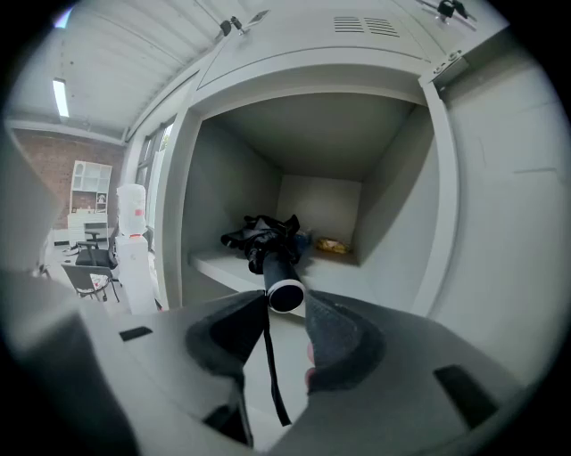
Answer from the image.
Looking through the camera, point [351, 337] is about 5.4 cm away.
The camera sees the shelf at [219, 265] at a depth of 18.2 cm.
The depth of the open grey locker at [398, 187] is 14.0 cm.
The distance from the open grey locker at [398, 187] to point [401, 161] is 3.3 cm.
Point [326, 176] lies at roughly 43.0 cm from the camera.
